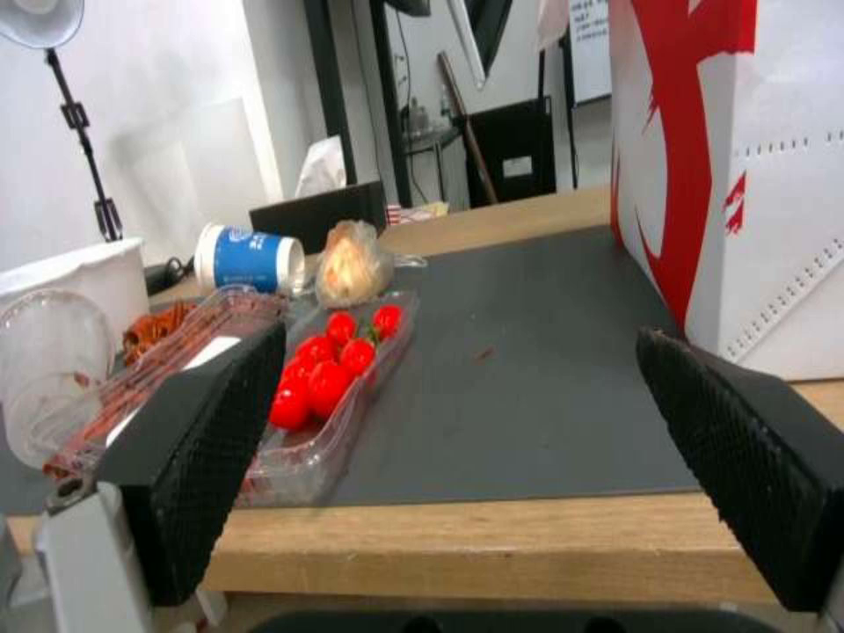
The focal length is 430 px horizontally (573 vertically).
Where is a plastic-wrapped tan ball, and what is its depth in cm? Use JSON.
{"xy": [352, 261], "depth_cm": 48.3}
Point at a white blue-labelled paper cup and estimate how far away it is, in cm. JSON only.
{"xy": [250, 258], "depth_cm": 54.3}
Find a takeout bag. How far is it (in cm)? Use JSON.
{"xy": [747, 159], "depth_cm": 20.4}
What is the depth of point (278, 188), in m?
0.865
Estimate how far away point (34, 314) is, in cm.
37.4
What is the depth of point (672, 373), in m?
0.105
